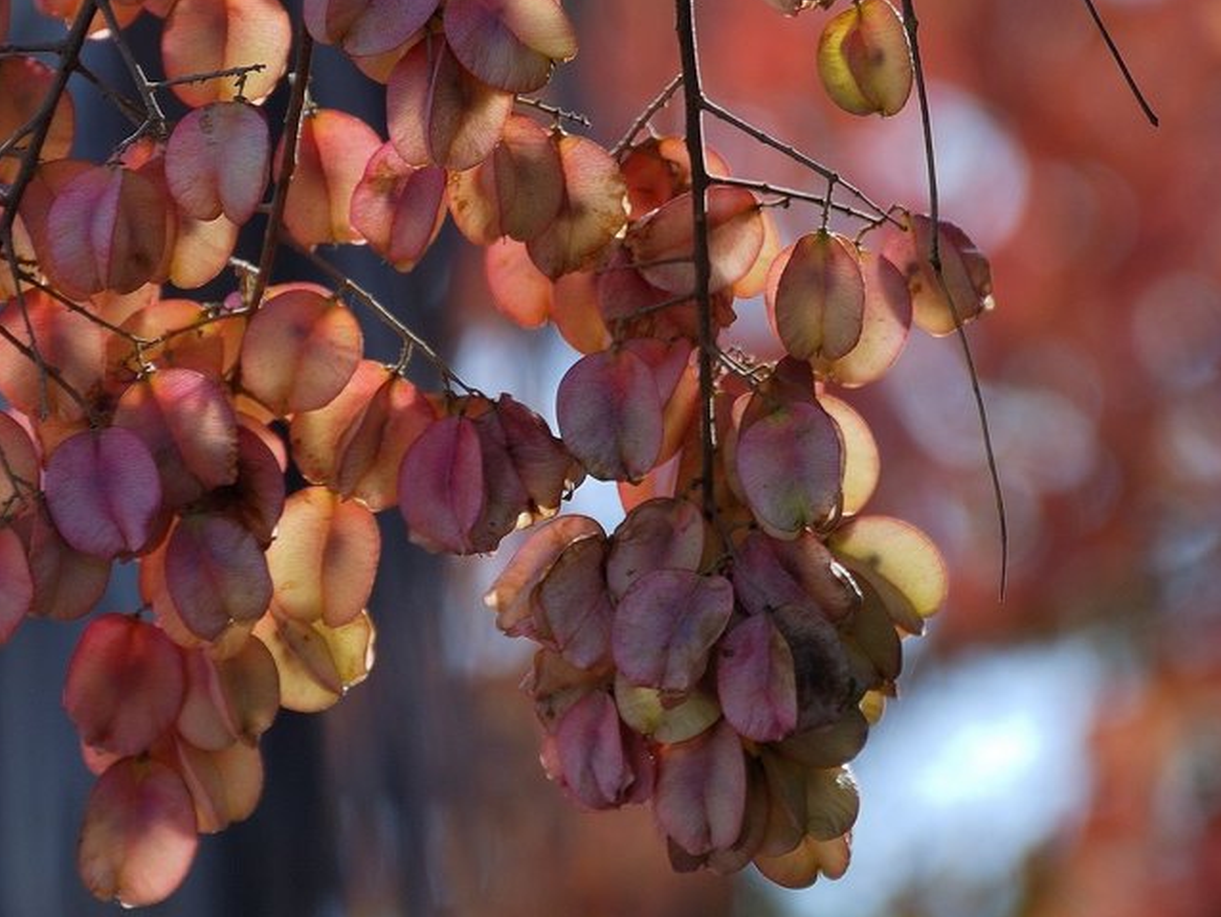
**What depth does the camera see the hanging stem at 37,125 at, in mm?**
785 mm

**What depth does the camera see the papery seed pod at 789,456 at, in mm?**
778 mm

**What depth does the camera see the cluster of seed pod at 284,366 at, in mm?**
805 mm

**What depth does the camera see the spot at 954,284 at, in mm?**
824 mm

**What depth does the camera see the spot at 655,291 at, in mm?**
820 mm

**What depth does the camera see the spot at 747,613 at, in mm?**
773 mm

